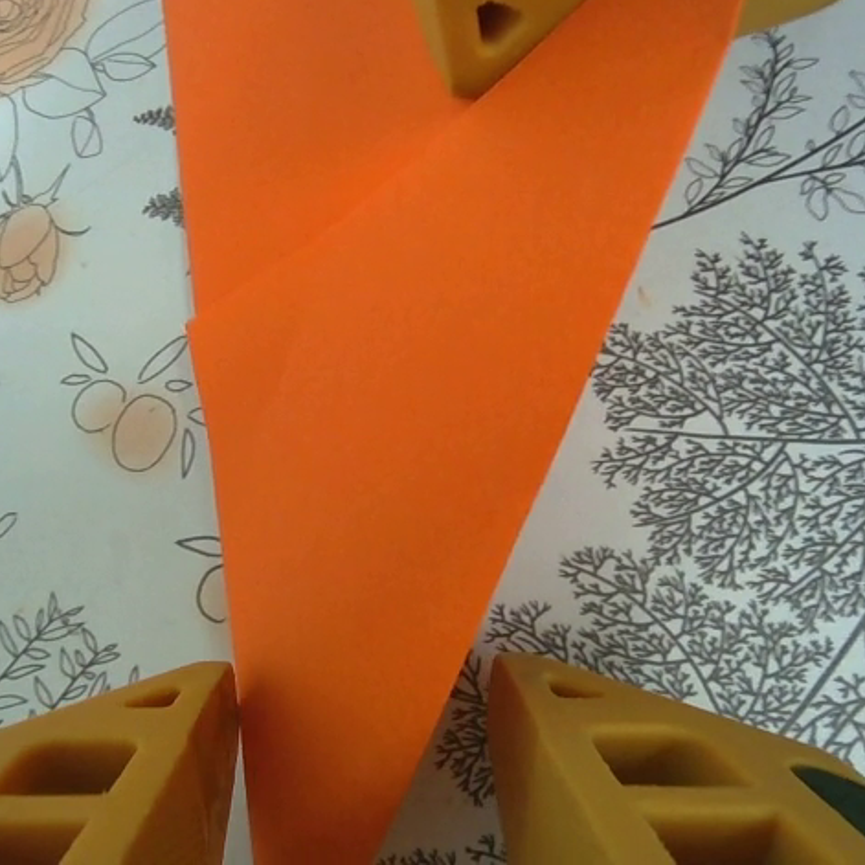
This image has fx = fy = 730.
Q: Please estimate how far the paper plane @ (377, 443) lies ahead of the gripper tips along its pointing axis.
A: Around 0.013 meters forward.
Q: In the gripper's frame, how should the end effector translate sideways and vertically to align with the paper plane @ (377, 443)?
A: Move the gripper 0.002 meters right and 0.030 meters up.
